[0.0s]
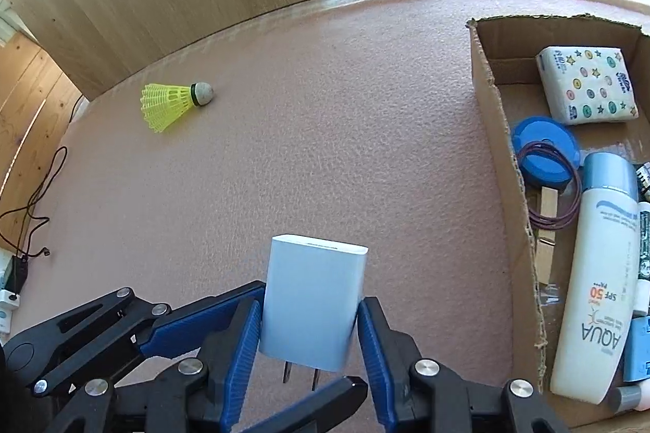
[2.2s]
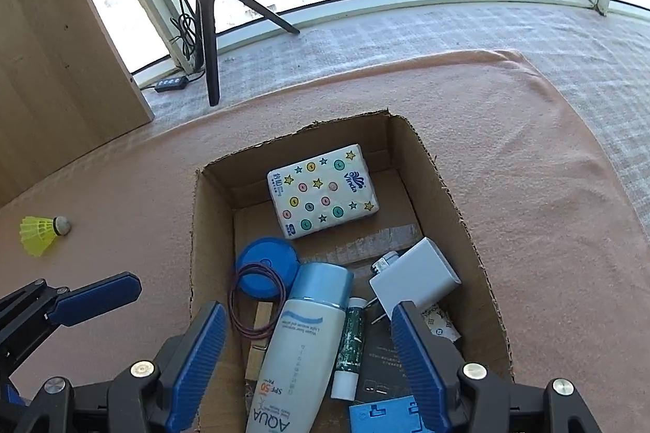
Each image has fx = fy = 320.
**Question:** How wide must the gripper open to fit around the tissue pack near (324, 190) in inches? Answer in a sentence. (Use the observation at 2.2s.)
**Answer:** Side to side, the width of the tissue pack near (324, 190) is about 2.1 inches.

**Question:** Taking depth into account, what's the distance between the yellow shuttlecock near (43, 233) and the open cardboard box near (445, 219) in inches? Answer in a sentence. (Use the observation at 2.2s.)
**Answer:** The 3D distance between the yellow shuttlecock near (43, 233) and the open cardboard box near (445, 219) comes to 18.9 inches.

